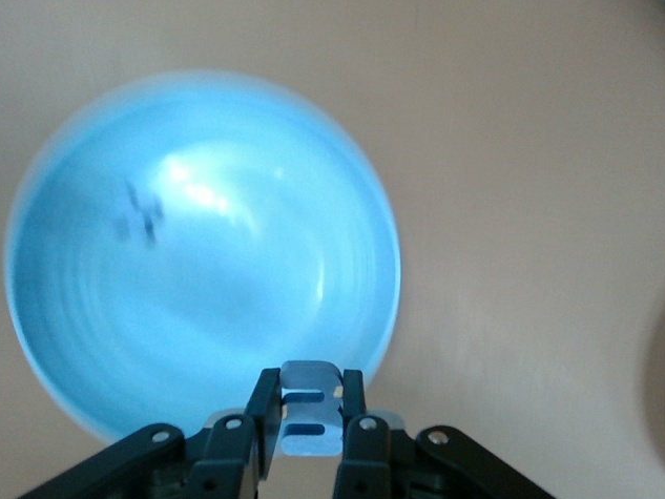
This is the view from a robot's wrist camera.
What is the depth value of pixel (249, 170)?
Approx. 22.9 centimeters.

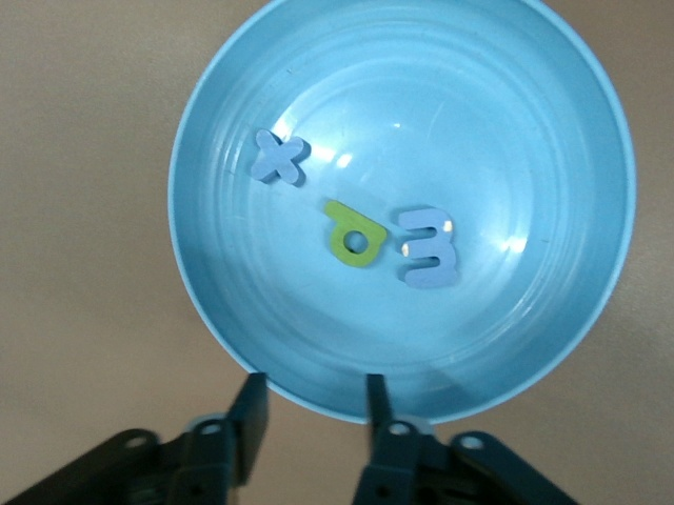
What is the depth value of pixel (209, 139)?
Approx. 18.9 centimeters.

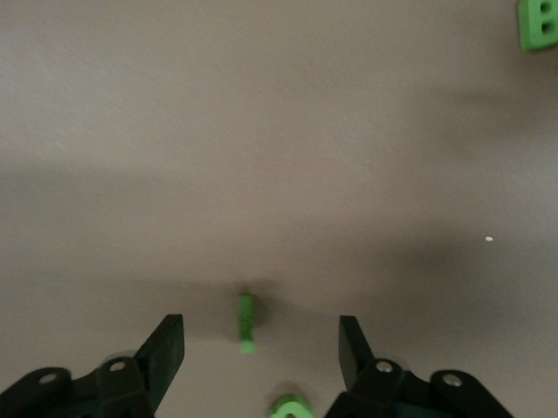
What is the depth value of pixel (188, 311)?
Approx. 21.4 centimeters.

